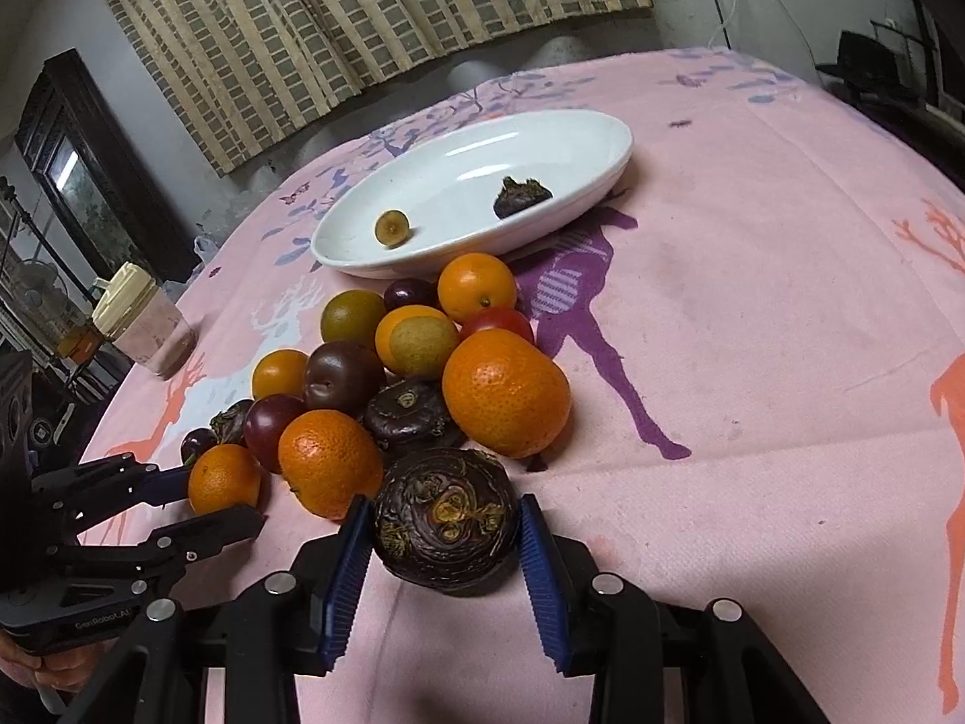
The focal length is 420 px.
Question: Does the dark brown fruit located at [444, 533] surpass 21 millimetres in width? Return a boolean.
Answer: True

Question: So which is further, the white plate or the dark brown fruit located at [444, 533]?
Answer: white plate

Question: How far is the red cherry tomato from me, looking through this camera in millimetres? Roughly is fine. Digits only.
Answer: 164

